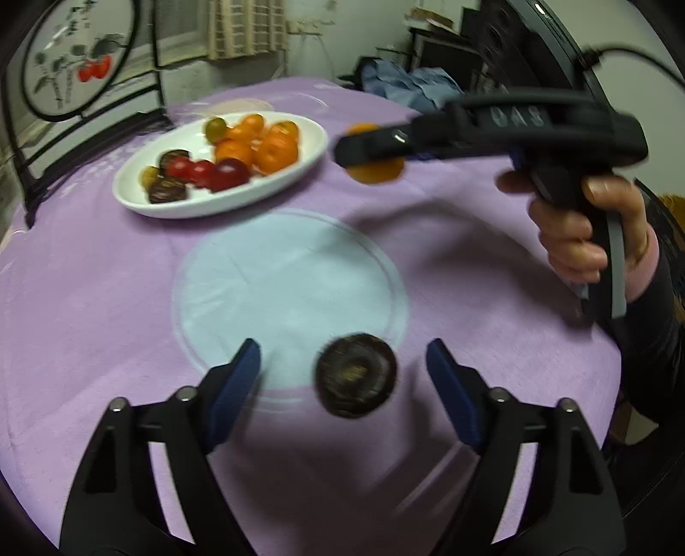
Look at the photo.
[request] What is the Euclidean distance between the spot at pixel (x=370, y=202) and the dark brown round fruit at (x=355, y=381)? If it isn't there, say 'not visible'.
[reply] 173 millimeters
[request] Estimate how far from the lens the spot at pixel (x=458, y=208) is.
[reply] 245 millimeters
[request] Camera-to-orange fruit at (x=377, y=173) range? If it isn't there, say 'not visible'.
[reply] 135 millimeters
[request] Locate a pale printed circle and estimate the distance from the camera (mm). If it isn't there, say 'not visible'.
[reply] (x=291, y=278), 178 millimeters
